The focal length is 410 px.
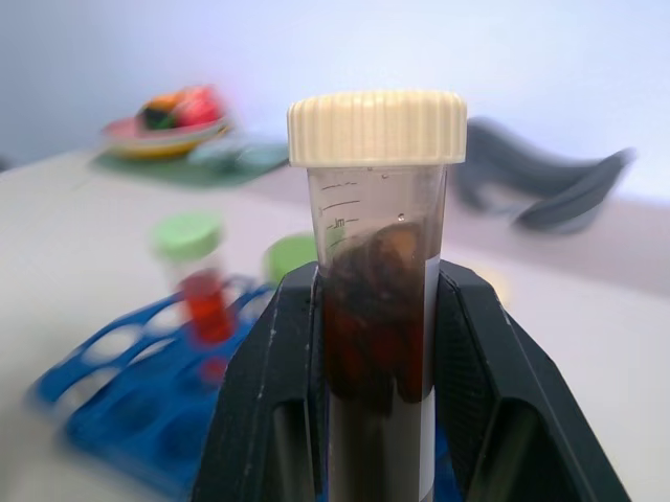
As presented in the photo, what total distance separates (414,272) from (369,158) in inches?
0.85

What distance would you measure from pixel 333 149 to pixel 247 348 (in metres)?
0.04

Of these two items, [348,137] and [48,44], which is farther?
[48,44]

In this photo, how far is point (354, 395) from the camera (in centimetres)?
8.0

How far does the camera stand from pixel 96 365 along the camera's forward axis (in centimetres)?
22.9

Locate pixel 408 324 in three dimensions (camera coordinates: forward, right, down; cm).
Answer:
(7.5, 1.5, 1.3)

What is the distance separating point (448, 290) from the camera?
0.254 feet

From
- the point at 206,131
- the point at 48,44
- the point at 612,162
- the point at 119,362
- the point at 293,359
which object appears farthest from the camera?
the point at 48,44

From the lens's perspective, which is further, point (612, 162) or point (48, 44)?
point (48, 44)

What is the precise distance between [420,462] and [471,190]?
406 millimetres

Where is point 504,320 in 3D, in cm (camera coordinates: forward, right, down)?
(6.7, 2.9, 1.1)

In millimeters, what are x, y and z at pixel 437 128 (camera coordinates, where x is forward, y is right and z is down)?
(68, 18, -20)

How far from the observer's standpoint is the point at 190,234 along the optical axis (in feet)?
0.68

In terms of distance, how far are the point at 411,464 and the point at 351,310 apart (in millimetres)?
38

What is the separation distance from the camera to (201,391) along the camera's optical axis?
215 millimetres

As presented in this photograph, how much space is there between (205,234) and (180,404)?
8.6 centimetres

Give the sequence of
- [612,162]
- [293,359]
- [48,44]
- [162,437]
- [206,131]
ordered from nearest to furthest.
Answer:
[293,359] → [162,437] → [612,162] → [206,131] → [48,44]

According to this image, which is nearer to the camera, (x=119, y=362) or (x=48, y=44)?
(x=119, y=362)

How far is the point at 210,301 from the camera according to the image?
0.739 ft

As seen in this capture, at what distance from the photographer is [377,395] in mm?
78

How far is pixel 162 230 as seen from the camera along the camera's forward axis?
211mm

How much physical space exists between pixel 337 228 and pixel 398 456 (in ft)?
0.16

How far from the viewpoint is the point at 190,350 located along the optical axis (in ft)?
0.78
